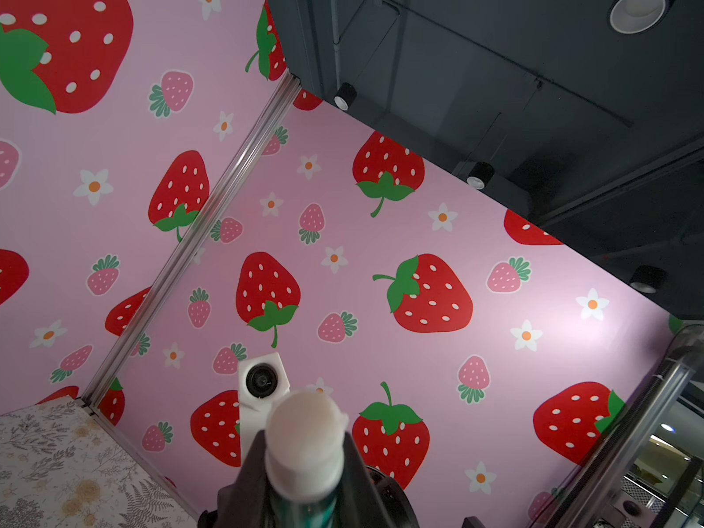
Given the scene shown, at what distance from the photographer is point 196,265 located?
711mm

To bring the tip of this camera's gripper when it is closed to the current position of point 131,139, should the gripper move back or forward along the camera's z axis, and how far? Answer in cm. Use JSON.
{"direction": "forward", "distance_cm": 37.0}

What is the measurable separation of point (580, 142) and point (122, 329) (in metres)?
3.403

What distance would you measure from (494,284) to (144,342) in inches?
33.50

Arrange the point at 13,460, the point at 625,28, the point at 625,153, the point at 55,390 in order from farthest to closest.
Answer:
the point at 625,153 → the point at 625,28 → the point at 55,390 → the point at 13,460

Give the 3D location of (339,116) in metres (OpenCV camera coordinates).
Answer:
(-0.035, -0.343, 0.747)

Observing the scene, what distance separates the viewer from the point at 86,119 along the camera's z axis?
390 mm

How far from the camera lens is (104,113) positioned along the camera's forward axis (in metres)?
0.406

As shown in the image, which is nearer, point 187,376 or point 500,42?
point 187,376

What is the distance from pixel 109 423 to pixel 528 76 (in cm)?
325.6

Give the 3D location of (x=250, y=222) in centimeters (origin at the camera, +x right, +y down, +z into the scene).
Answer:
(-25.9, -9.7, 72.0)

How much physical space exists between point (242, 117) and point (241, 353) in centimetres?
52.3

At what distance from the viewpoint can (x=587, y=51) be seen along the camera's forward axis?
2.242m

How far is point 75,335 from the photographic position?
21.61 inches

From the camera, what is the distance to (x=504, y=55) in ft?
8.314

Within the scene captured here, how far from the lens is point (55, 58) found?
0.329m

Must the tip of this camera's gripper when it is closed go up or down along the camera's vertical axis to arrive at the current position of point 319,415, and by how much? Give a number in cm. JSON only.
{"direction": "up", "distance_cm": 2.1}

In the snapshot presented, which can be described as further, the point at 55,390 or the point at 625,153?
the point at 625,153

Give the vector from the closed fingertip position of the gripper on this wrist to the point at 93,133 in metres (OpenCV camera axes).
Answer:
(-0.379, -0.239, 0.312)

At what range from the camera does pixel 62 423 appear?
1.791 feet

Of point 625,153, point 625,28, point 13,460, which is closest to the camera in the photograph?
point 13,460

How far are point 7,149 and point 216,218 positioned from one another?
0.407 metres

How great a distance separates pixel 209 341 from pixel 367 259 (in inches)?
16.87

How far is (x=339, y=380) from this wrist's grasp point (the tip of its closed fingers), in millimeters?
607

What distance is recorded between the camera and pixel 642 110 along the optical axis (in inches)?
92.25

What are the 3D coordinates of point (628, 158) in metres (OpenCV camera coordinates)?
(1.924, -0.693, 2.386)

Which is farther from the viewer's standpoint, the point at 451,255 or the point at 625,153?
the point at 625,153
